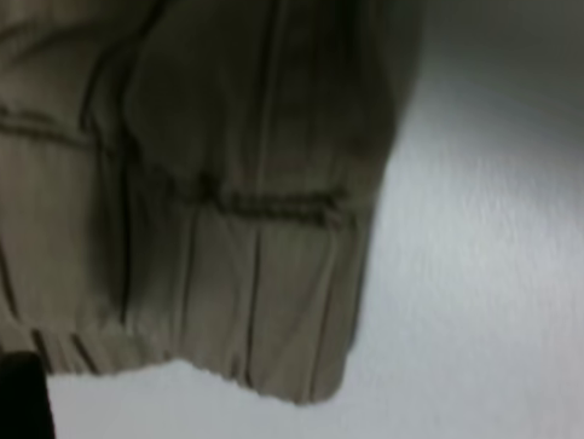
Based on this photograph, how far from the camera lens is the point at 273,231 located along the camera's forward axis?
0.12 metres

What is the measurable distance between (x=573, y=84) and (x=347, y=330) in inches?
2.28

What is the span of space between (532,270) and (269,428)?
7.1cm

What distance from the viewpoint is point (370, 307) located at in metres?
0.14

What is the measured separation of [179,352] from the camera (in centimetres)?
14.2

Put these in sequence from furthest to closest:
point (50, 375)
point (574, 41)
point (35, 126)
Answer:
point (50, 375) → point (35, 126) → point (574, 41)

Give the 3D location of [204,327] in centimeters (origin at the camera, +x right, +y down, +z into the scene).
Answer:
(-1.6, 2.0, 13.4)

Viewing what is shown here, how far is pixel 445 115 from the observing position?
0.12 meters

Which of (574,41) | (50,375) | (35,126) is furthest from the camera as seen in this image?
(50,375)

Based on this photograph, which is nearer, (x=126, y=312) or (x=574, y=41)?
(x=574, y=41)

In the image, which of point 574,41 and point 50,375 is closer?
point 574,41

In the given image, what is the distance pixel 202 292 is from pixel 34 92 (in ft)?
0.15

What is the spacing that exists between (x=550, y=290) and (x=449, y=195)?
0.03 metres

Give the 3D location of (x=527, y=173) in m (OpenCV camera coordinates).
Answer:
(0.039, -0.008, 0.121)

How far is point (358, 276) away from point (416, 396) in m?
0.03

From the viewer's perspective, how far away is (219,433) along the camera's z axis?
170 mm

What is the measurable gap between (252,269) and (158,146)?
25 millimetres

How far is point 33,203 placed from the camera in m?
0.14

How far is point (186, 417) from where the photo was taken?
0.560 ft

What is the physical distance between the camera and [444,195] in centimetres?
12.7

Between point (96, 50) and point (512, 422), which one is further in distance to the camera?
point (512, 422)

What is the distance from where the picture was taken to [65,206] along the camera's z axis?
0.440 feet

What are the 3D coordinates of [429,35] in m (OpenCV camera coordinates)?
(0.022, -0.029, 0.115)
